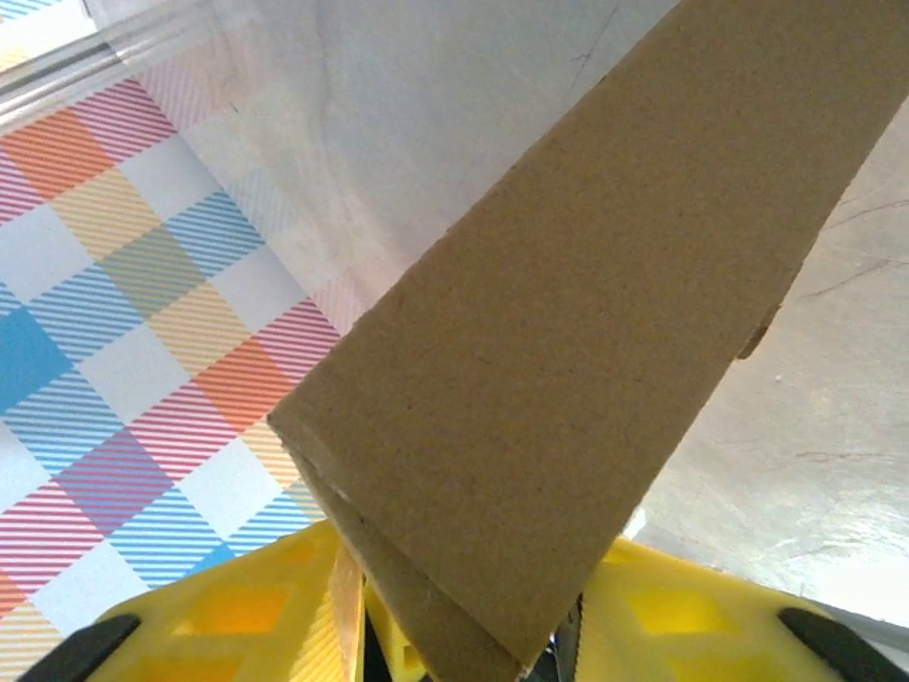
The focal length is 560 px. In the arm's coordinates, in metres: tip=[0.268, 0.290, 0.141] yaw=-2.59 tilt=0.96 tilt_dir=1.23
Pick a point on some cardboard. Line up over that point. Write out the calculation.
Cardboard: at (480, 434)
Going straight down, the gripper lands at: (840, 184)
Offset right in the image ≈ -0.004 m
Offset up in the image ≈ 0.030 m (as if seen from straight overhead; perspective puts the point's pixel below the landing spot)
Image right, in the arm's axes = (cos(yaw), sin(yaw)) = (cos(-2.59), sin(-2.59)) = (-0.852, -0.524)
Image up, in the arm's axes = (-sin(yaw), cos(yaw)) = (0.524, -0.852)
Move = offset right × image right + offset up × image up = -0.004 × (-0.852, -0.524) + 0.030 × (0.524, -0.852) = (0.019, -0.023) m
Target = tip + move = (0.268, 0.290) + (0.019, -0.023) = (0.287, 0.267) m
Distance to move = √(0.019² + (-0.023)²) = 0.030 m
Lined up before moving (within 0.02 m)? 0.030 ≥ 0.02, so no
